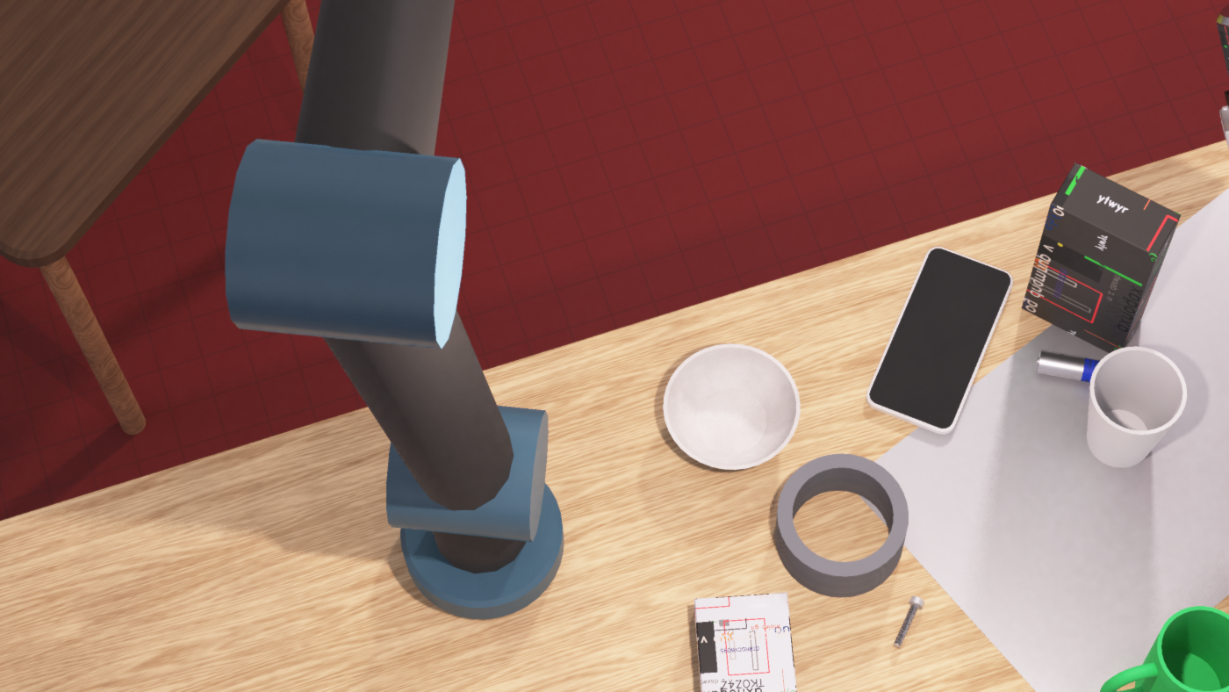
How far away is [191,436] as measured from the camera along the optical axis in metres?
2.883

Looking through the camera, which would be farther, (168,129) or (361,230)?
(168,129)

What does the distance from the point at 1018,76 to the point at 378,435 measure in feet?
4.296

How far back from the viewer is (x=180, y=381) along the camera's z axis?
9.556 feet

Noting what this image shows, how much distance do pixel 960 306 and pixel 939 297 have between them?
0.061ft

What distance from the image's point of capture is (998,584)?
6.351ft

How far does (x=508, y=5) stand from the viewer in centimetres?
311.3

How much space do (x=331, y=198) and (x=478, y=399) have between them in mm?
355

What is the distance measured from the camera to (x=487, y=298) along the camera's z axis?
2.947 meters

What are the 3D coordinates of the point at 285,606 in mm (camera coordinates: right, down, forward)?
(-252, 199, 1943)

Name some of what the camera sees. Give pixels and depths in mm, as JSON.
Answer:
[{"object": "cup", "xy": [1132, 404], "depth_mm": 1978}, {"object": "phone", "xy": [939, 340], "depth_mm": 2014}]

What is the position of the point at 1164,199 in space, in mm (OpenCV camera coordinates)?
(449, -119, 2071)

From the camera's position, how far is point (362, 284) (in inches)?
47.92

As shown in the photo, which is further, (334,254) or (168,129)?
(168,129)

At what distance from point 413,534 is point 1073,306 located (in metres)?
0.542

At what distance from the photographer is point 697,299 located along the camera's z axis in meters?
2.940

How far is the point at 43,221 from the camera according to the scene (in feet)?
8.144

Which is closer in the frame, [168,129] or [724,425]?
[724,425]
